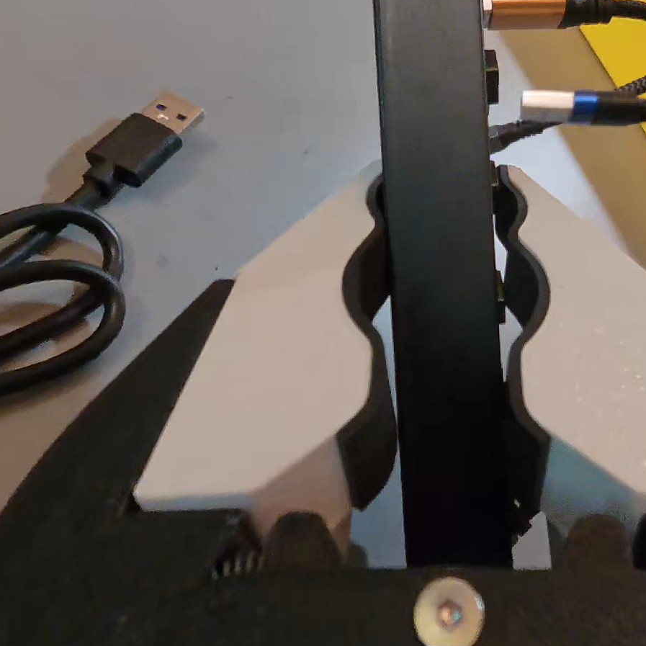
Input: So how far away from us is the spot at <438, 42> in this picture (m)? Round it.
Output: 0.10 m.
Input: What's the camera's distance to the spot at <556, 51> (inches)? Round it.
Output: 14 in.
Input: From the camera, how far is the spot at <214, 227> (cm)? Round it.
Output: 17 cm.
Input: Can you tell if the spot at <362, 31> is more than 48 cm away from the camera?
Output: No.
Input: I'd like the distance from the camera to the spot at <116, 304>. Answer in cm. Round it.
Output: 14 cm.
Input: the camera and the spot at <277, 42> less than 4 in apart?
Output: No.
